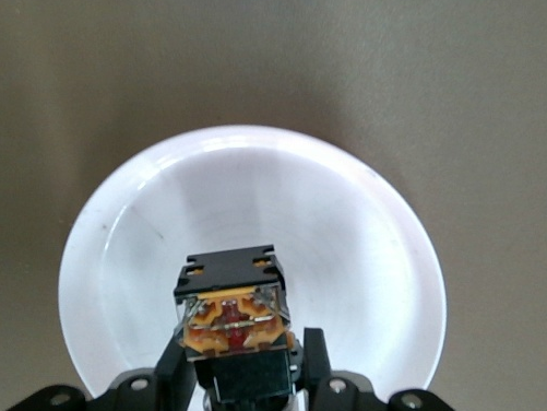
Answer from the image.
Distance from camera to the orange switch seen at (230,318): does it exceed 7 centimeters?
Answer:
yes
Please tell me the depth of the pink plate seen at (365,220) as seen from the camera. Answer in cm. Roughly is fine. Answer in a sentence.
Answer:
From the look of it, the pink plate seen at (365,220) is 19 centimeters from the camera.
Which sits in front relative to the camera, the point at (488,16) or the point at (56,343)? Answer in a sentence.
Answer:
The point at (488,16) and the point at (56,343) differ in depth, and the closer of them is the point at (488,16).
